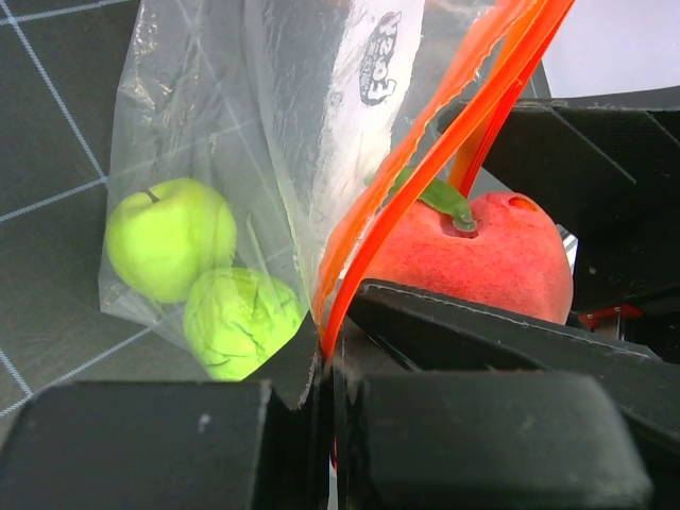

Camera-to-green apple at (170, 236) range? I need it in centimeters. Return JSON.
{"result_cm": 28.8}
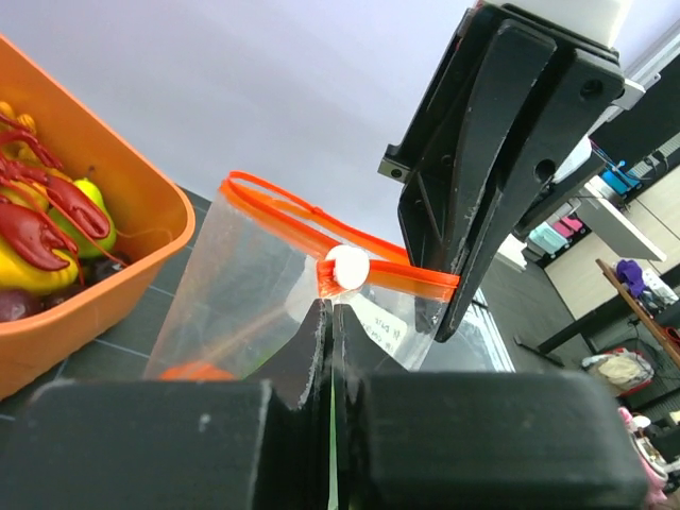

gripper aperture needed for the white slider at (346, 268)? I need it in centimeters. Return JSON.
{"result_cm": 1.7}
